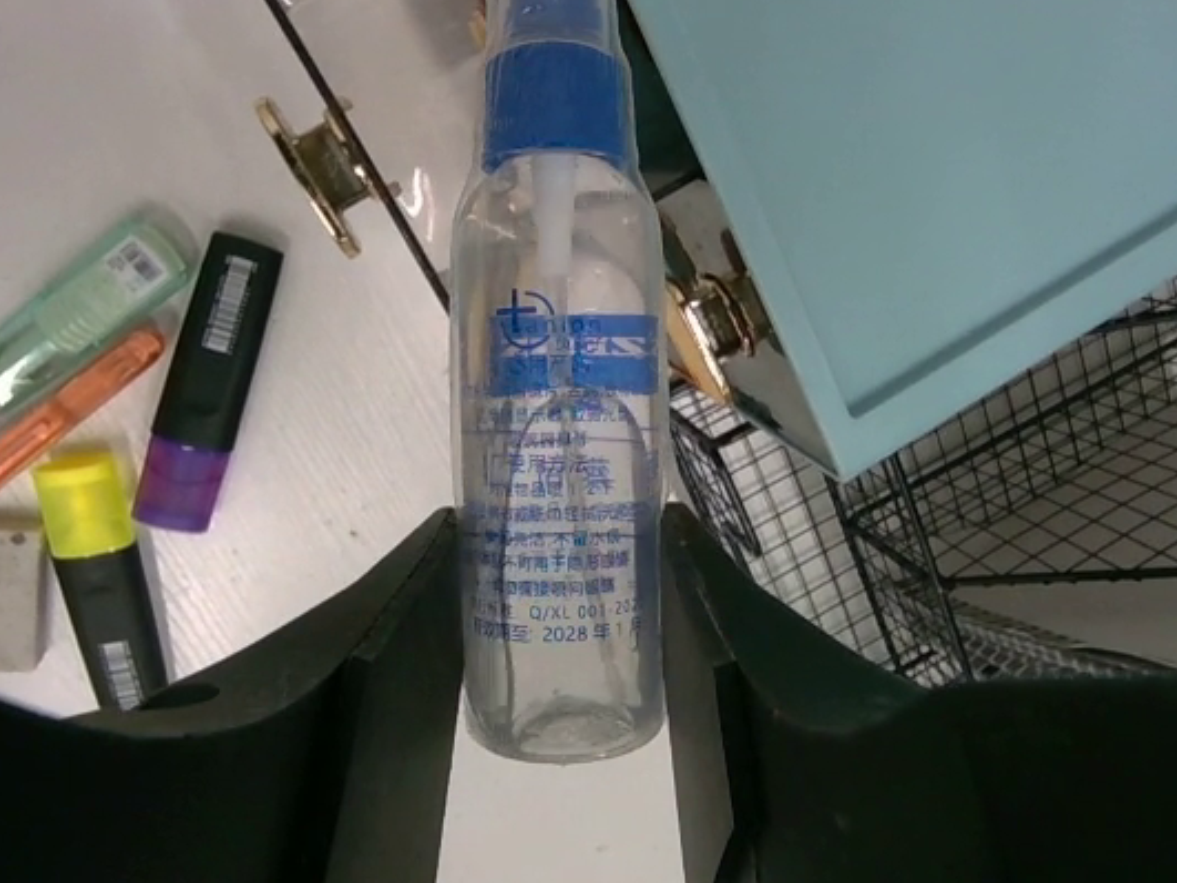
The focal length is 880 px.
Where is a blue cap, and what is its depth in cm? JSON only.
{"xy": [555, 72], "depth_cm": 12.7}
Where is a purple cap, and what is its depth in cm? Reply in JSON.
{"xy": [180, 482], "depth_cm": 29.9}
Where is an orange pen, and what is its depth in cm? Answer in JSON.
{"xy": [23, 442], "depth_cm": 27.7}
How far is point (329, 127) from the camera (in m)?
0.189
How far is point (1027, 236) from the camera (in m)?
0.210
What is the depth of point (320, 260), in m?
0.307
